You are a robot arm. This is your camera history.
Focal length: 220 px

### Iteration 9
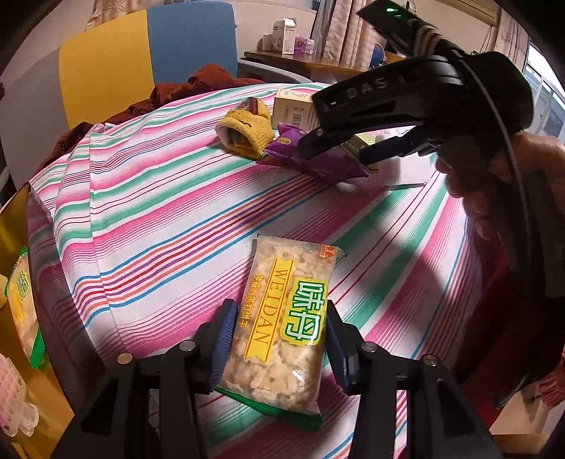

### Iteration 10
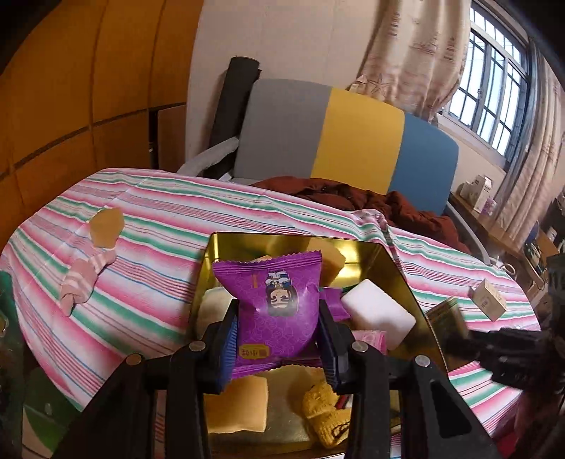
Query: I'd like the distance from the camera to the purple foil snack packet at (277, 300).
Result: Estimated at 0.099 m.
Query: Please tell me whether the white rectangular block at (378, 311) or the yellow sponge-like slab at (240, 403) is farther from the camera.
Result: I'd go with the white rectangular block.
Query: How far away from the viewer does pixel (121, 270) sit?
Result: Close to 0.263 m.
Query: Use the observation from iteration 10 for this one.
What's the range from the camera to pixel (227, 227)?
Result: It's about 0.379 m away.
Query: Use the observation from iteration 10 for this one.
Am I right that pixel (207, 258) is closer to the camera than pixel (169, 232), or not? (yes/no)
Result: Yes
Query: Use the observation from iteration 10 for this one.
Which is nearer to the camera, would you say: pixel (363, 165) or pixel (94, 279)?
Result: The closer one is pixel (94, 279).
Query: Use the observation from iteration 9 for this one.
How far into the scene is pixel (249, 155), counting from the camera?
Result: Estimated at 0.212 m.
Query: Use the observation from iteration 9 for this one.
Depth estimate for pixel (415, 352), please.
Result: Estimated at 0.115 m.
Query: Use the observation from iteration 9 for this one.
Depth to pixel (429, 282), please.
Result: The camera is 0.148 m from pixel (429, 282).
